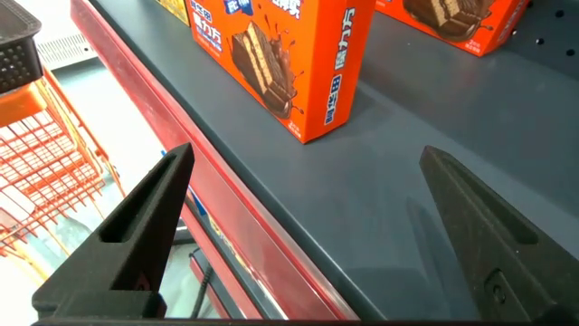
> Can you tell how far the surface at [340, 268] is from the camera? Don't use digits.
six inches
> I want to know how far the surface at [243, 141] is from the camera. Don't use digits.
eight inches
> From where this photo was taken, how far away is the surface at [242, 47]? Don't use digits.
nine inches
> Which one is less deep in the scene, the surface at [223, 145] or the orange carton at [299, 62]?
the orange carton at [299, 62]
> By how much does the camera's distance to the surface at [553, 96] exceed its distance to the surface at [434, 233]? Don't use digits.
four inches
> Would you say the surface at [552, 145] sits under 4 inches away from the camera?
no
